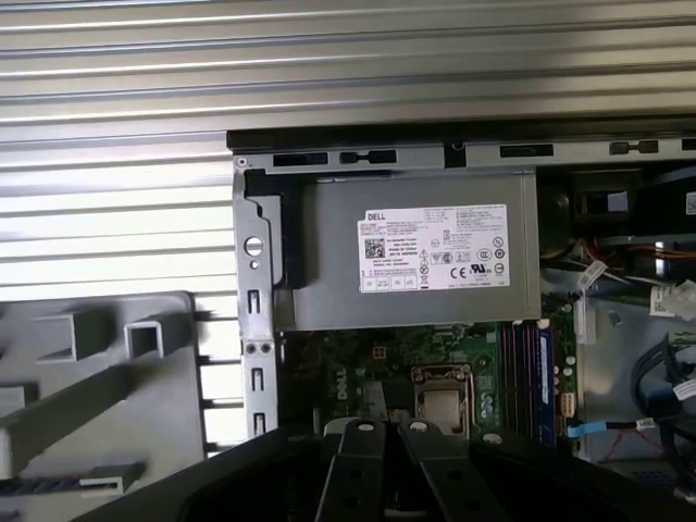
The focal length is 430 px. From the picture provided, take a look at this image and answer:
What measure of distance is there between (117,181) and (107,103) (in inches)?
2.70

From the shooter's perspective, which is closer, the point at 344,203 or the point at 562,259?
the point at 344,203

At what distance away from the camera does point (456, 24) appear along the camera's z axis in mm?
369

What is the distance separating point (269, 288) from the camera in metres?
0.21

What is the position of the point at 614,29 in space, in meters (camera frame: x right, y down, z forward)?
(0.230, -0.203, 0.367)

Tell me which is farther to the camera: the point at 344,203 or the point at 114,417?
the point at 114,417

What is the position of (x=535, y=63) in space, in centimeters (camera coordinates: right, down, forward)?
(16.2, -17.5, 36.9)

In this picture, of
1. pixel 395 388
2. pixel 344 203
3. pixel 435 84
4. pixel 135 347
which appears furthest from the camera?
pixel 435 84

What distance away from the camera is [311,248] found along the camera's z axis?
222 mm

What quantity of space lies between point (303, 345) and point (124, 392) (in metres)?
0.17

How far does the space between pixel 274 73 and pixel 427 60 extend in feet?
0.44

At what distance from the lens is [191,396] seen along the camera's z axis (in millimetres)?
378

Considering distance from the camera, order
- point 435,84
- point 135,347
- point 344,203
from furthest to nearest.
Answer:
point 435,84 > point 135,347 > point 344,203

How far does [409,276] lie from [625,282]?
8.73 inches

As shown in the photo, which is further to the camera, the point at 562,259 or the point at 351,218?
the point at 562,259

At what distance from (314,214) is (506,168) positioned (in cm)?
10.0

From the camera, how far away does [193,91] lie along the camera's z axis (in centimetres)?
37.4

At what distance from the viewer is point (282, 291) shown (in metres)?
0.22

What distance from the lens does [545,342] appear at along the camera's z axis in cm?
34.5

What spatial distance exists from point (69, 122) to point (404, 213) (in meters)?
0.33

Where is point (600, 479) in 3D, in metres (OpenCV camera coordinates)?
(0.054, 0.045, 0.090)

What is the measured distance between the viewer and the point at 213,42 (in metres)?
0.37

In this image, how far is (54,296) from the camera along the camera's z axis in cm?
37.9
